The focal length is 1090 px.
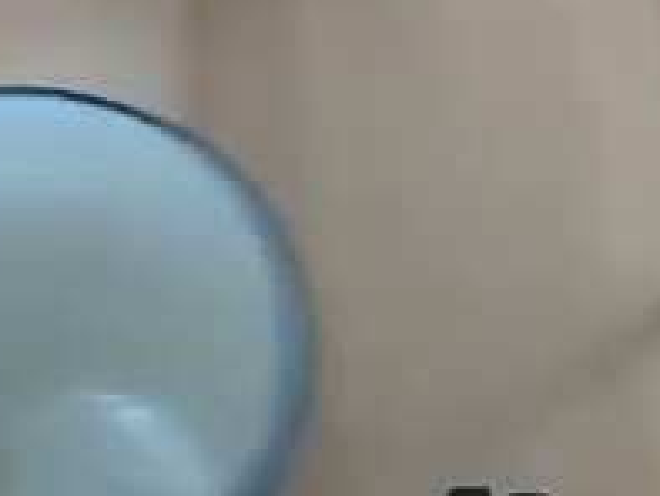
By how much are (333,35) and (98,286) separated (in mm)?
144

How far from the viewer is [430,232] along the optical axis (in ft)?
0.971

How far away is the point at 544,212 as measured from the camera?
11.90 inches

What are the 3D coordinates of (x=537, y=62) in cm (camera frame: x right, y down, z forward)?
(6.2, -5.5, 32.7)

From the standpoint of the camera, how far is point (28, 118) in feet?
0.591

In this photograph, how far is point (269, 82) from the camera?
31.5cm

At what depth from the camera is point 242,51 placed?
319 millimetres

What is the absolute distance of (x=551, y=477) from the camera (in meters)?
0.265

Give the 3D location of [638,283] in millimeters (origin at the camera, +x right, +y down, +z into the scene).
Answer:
(85, 10, 294)

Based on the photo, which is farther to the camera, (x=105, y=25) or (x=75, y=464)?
(x=105, y=25)

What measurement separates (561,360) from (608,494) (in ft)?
0.122

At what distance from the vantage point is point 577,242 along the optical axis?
11.74 inches

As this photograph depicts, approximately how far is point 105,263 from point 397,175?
0.398 feet

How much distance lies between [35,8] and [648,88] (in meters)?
0.178

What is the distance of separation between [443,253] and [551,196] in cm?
3.7

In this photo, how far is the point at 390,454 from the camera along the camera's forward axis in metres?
0.265

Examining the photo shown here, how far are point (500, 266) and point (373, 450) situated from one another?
63mm

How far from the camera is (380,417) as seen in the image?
27.0 centimetres

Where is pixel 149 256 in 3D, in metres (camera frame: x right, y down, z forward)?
(-0.031, 0.002, 0.194)
